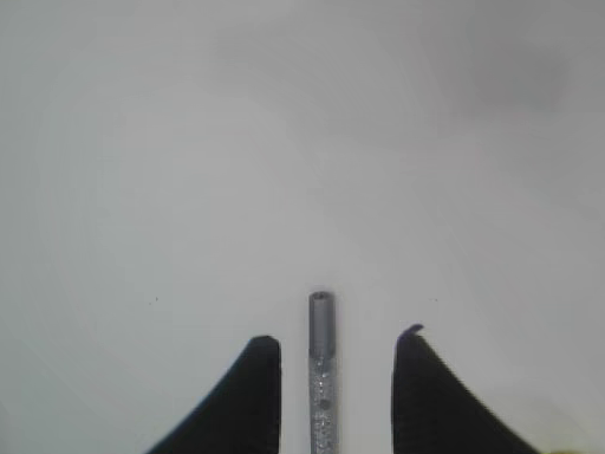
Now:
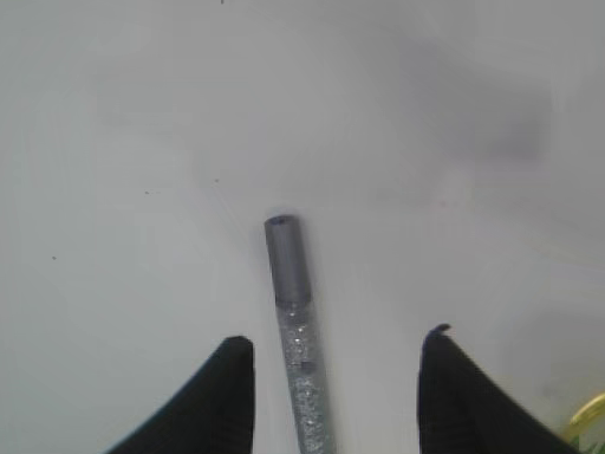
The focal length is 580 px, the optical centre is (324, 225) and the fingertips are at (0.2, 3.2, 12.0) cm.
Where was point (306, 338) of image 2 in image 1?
[327, 383]
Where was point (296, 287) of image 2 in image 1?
[325, 344]
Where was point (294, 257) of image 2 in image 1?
[327, 323]
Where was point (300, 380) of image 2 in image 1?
[318, 413]
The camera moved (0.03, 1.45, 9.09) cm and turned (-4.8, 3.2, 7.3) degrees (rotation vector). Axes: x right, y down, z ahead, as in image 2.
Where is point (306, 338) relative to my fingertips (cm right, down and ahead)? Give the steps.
In image 1: (327, 383)
Lens distortion: small
Corrected for the turn = (327, 383) rotated by (4.8, -3.2, -7.3) degrees = (312, 332)
Disparity in x = 312 − 306 = 6 px, too small to triangulate
Depth ≈ 21.9 cm
Right of the camera = (x − centre x) × depth ÷ focal length = (306 − 324) × 21.9 ÷ 580 = -0.7 cm
Down from the camera = (y − centre y) × depth ÷ focal length = (338 − 225) × 21.9 ÷ 580 = 4.3 cm
Offset = (right, down, depth) − fingertips = (-0.7, 4.3, 21.9) − (0.2, 3.2, 12.0) = (-0.9, 1.1, 9.9) cm
Would the fingertips close on that exact spot? no
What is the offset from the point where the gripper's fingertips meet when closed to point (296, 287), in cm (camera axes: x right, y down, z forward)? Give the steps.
In image 1: (325, 344)
Lens distortion: small
Corrected for the turn = (325, 344) rotated by (4.8, -3.2, -7.3) degrees = (305, 295)
Disparity in x = 305 − 296 = 9 px, too small to triangulate
Depth ≈ 21.2 cm
Right of the camera = (x − centre x) × depth ÷ focal length = (296 − 324) × 21.2 ÷ 580 = -1.0 cm
Down from the camera = (y − centre y) × depth ÷ focal length = (287 − 225) × 21.2 ÷ 580 = 2.3 cm
Offset = (right, down, depth) − fingertips = (-1.0, 2.3, 21.2) − (0.2, 3.2, 12.0) = (-1.2, -0.9, 9.2) cm
Would the fingertips close on that exact spot? no
